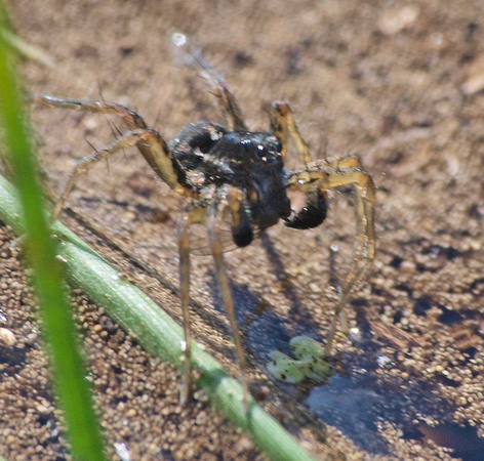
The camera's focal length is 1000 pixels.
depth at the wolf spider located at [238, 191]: 2 inches
